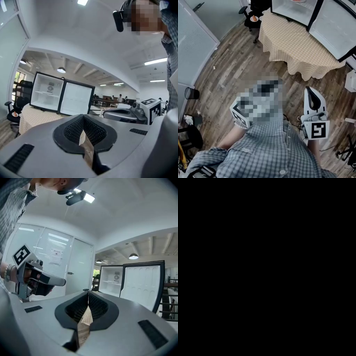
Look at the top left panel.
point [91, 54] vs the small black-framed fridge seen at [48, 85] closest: The small black-framed fridge seen at [48, 85]
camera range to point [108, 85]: 5.7 metres
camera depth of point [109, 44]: 2.0 metres
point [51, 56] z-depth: 3.0 metres
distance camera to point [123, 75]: 2.7 metres
